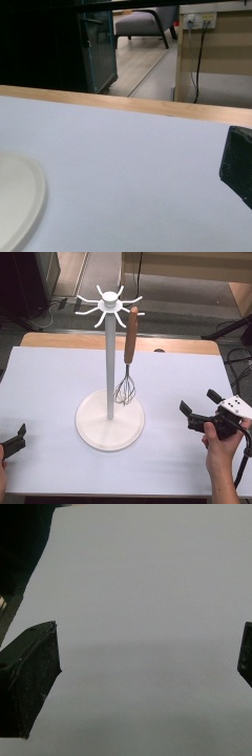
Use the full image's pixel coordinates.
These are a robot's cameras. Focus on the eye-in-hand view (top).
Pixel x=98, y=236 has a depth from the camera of 23 centimeters.
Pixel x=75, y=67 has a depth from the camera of 160 centimeters.
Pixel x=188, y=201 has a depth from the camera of 26 centimeters.
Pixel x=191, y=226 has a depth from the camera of 23 centimeters.
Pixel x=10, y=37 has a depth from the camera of 138 centimeters.
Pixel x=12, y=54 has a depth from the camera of 142 centimeters.
